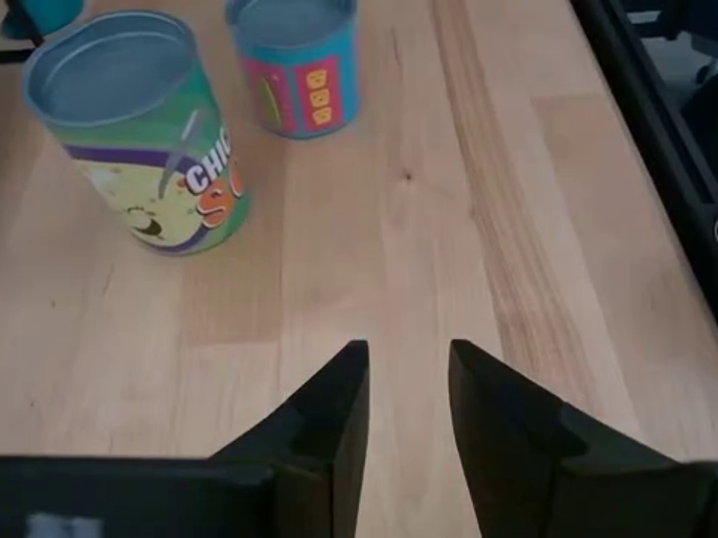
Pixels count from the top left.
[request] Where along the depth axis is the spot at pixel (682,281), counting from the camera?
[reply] 221 millimeters.
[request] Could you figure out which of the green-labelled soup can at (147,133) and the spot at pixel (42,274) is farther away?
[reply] The spot at pixel (42,274).
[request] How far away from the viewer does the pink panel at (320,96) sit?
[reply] 246 millimeters.
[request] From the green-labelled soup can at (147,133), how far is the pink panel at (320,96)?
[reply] 100 millimeters.
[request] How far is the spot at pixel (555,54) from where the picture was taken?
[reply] 297 millimeters.
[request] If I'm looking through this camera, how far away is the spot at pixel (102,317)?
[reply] 221 millimeters.
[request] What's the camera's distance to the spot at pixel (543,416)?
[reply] 70 millimeters.
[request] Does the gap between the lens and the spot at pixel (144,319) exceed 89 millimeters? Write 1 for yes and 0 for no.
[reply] 1
